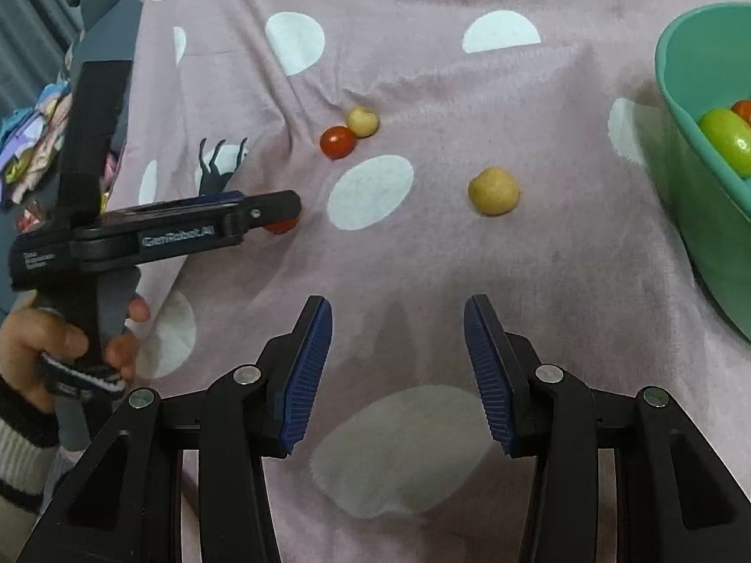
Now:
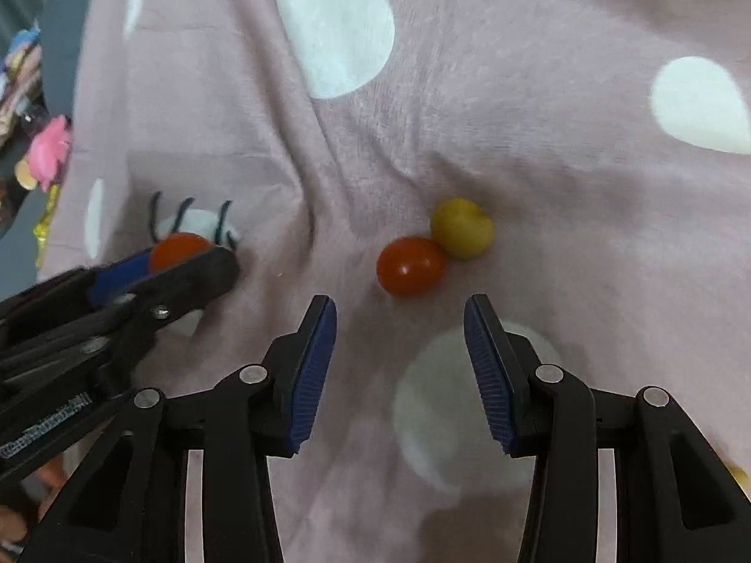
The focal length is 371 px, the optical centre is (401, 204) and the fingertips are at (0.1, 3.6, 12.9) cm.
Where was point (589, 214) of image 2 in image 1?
[424, 101]
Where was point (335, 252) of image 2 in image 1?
[303, 155]
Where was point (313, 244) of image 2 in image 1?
[291, 152]
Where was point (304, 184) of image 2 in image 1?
[286, 119]
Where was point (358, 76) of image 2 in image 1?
[307, 62]
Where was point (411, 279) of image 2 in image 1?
[335, 144]
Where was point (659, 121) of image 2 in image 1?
[466, 48]
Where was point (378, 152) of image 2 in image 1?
[320, 96]
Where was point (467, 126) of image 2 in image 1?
[361, 75]
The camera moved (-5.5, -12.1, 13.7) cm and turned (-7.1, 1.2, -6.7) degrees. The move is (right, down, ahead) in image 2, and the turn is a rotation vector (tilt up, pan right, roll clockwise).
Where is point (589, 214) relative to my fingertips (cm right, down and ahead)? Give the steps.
Same point in image 1: (424, 101)
Lens distortion: significant, but it mostly cancels in the depth
With the camera's turn undone = (424, 101) rotated by (7.1, -1.2, 6.7) degrees = (432, 53)
Shift in y = 53 − 214 = -161 px
Pixels from centre = 53 − 204 = -151 px
Depth = (focal length × move down − pixels from centre × move ahead) / shift = (371 × (-12.1) − (-151) × 13.7) / (-161) = (-4489.1 − (-2068.7)) / (-161) = -2420.4 / (-161) = 15.0 cm
Right of the camera ≈ 8.3 cm
Down from the camera ≈ 0.4 cm
From the fingertips = (right, down, depth) − fingertips = (8.3, 0.4, 15.0) − (0.1, 3.6, 12.9) = (8.2, -3.2, 2.1) cm
Between the fingers? no
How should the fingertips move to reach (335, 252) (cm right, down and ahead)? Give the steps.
Same point in image 1: (303, 155)
Lens distortion: small
With the camera's turn undone = (303, 155) rotated by (7.1, -1.2, 6.7) degrees = (301, 95)
Shift in y = 95 − 252 = -157 px
Pixels from centre = 95 − 204 = -109 px
Depth = (focal length × move down − pixels from centre × move ahead) / shift = (371 × (-12.1) − (-109) × 13.7) / (-157) = (-4489.1 − (-1493.3)) / (-157) = -2995.8 / (-157) = 19.1 cm
Right of the camera = (x − centre x) × depth / focal length = (335 − 401) × 19.1 / 371 = -3.4 cm
Down from the camera = (y − centre y) × depth / focal length = (252 − 204) × 19.1 / 371 = 2.5 cm
From the fingertips = (right, down, depth) − fingertips = (-3.4, 2.5, 19.1) − (0.1, 3.6, 12.9) = (-3.5, -1.1, 6.2) cm
Between the fingers? no
